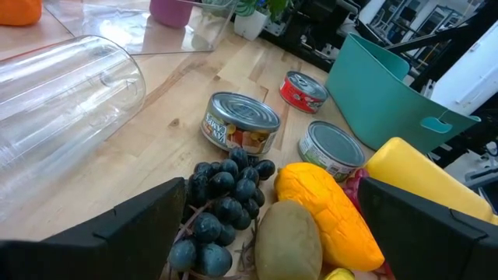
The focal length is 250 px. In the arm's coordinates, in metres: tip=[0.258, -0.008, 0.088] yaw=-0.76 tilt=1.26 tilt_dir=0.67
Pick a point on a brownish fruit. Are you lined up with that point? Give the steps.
Brownish fruit: pixel (288, 238)
Spot straight below the gripper: (220, 257)
Error right in the image ≈ 0.047 m
Error up in the image ≈ 0.021 m
Image right, in the arm's axes = (cos(yaw), sin(yaw)) = (cos(-0.76), sin(-0.76)) = (0.725, -0.689)
Image up, in the arm's axes = (-sin(yaw), cos(yaw)) = (0.689, 0.725)
Move = error right * image right + error up * image up = 0.047 * (0.725, -0.689) + 0.021 * (0.689, 0.725) = (0.049, -0.017) m
Target = tip + move = (0.258, -0.008) + (0.049, -0.017) = (0.307, -0.025) m
Distance to move = sqrt(0.049^2 + (-0.017)^2) = 0.052 m
Lined up (within 0.02 m)? 0.052 >= 0.02, so no
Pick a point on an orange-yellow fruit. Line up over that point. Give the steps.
Orange-yellow fruit: pixel (331, 210)
Spot straight below the gripper: (220, 257)
Error right in the image ≈ 0.090 m
Error up in the image ≈ 0.054 m
Image right, in the arm's axes = (cos(yaw), sin(yaw)) = (cos(-0.76), sin(-0.76)) = (0.725, -0.689)
Image up, in the arm's axes = (-sin(yaw), cos(yaw)) = (0.689, 0.725)
Move = error right * image right + error up * image up = 0.090 * (0.725, -0.689) + 0.054 * (0.689, 0.725) = (0.102, -0.023) m
Target = tip + move = (0.258, -0.008) + (0.102, -0.023) = (0.360, -0.031) m
Distance to move = sqrt(0.102^2 + (-0.023)^2) = 0.105 m
Already lined up (within 0.02 m)? 0.105 >= 0.02, so no
